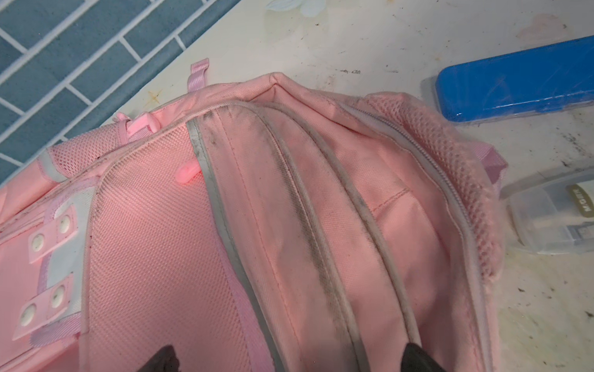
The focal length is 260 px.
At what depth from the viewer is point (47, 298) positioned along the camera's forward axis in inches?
7.43

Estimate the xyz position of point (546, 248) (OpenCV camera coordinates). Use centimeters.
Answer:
(16.2, 3.9, 17.5)

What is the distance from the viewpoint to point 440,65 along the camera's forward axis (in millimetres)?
267

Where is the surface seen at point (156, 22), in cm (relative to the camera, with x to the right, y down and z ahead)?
(-19.7, -21.0, 37.0)

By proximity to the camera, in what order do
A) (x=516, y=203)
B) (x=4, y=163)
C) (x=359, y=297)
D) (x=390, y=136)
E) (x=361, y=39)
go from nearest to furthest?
(x=359, y=297)
(x=390, y=136)
(x=516, y=203)
(x=361, y=39)
(x=4, y=163)

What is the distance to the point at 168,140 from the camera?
0.20m

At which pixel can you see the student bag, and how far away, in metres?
(149,241), 0.167 metres

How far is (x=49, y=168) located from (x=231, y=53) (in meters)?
0.24

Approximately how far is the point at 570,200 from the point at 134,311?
0.28m

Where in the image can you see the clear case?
(588, 217)

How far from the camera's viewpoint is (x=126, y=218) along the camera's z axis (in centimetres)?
18.0

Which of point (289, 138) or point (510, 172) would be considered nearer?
point (289, 138)

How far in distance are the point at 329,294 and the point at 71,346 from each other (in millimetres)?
184

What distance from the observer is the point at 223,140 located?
7.04 inches

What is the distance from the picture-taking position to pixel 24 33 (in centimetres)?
29.2

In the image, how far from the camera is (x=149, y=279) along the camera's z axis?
15.3 centimetres

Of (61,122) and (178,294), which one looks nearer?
(178,294)

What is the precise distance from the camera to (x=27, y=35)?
0.29 metres

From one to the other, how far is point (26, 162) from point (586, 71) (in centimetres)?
62.1
